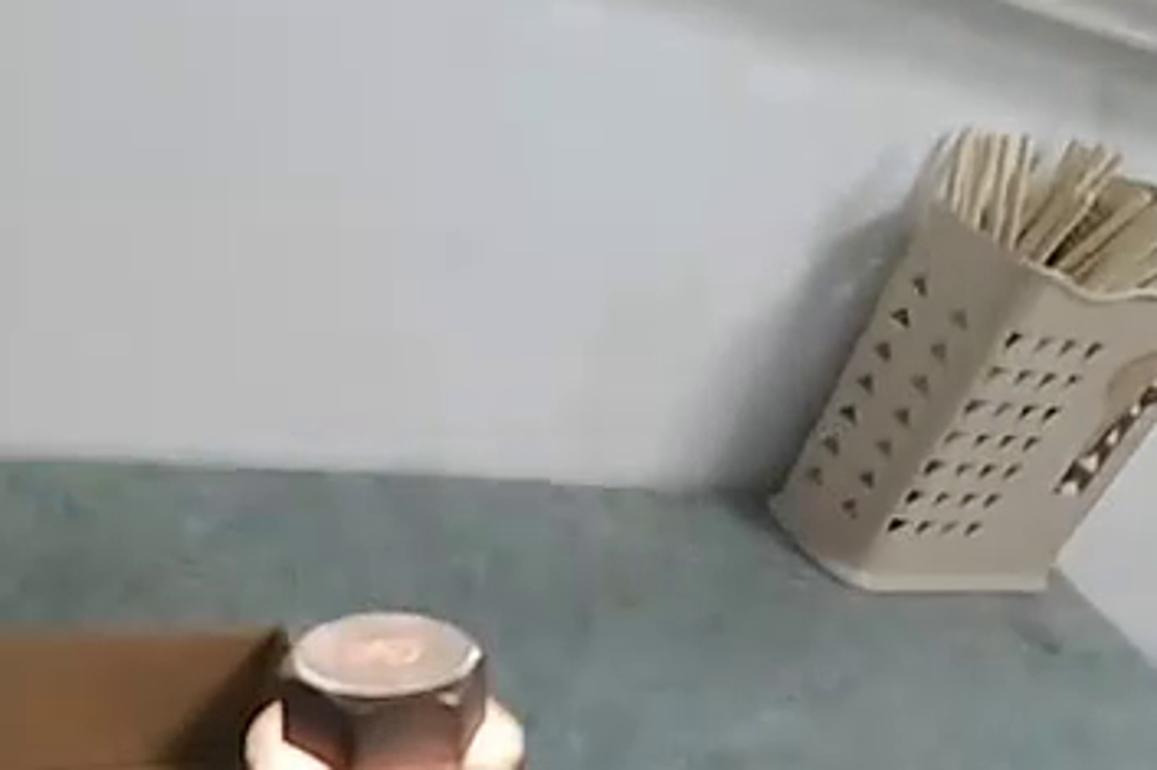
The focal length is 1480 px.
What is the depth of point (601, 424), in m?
0.635
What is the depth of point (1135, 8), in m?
0.603
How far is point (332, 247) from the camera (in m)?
0.521
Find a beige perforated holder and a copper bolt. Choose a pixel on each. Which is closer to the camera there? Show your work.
Beige perforated holder: at (1001, 398), depth ≈ 63.2 cm
Copper bolt: at (388, 709), depth ≈ 11.8 cm
Compare the depths: 11.8 < 63.2
Closer to the camera: copper bolt
